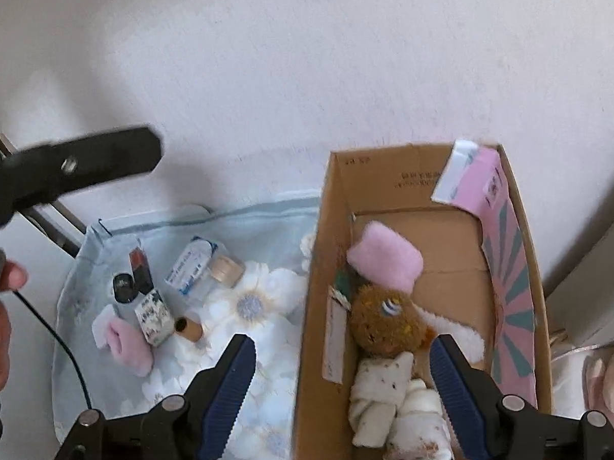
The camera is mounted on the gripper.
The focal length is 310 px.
If the image is turned a quarter turn counterclockwise, does the brown tube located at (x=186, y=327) end up higher or lower than the brown plush toy?
Answer:
lower
If a robot asked for the rightmost of the brown tube and the brown plush toy picked the brown tube, did it make a mistake?
Answer:
yes
Is it true that the part of the box located at (x=404, y=187) is anywhere but the right half of the image?
Answer:
no
Facing the same way as the lens, would the box located at (x=404, y=187) be off to your right or left?
Answer:
right
